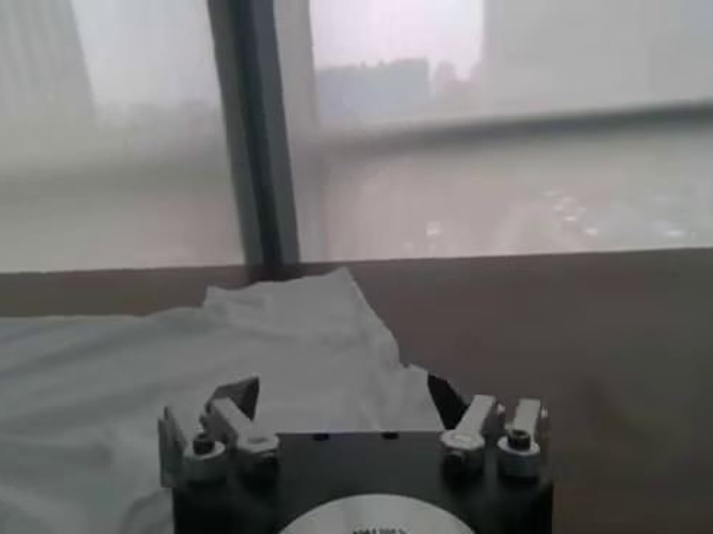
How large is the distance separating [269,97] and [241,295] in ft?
1.268

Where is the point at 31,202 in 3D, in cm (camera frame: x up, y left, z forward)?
(12.1, 61.0, 85.2)

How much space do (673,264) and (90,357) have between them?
703mm

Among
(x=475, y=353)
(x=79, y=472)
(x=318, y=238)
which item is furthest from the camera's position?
(x=318, y=238)

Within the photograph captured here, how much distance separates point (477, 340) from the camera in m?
0.450

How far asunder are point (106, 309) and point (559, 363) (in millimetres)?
480

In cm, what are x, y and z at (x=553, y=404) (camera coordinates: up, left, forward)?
(-9.9, -14.2, 35.3)

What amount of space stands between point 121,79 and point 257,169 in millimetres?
277

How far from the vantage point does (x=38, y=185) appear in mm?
843

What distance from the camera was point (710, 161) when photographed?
73.7 cm

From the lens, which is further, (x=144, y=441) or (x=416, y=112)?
(x=416, y=112)

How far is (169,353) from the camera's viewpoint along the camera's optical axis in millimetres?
434

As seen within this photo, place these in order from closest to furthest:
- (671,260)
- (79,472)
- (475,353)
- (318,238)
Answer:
1. (79,472)
2. (475,353)
3. (671,260)
4. (318,238)

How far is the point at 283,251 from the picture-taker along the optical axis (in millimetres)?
841

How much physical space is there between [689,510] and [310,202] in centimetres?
67.6

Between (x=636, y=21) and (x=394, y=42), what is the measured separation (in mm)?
343

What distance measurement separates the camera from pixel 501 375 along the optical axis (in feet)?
1.288

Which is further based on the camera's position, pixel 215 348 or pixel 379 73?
pixel 379 73

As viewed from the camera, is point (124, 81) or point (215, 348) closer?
point (215, 348)

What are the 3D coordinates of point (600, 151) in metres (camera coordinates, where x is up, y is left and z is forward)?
(0.176, -0.371, 0.757)

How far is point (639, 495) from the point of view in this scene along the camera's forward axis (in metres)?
0.268

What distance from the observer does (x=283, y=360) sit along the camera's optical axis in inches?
16.46

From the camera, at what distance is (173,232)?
2.810 feet
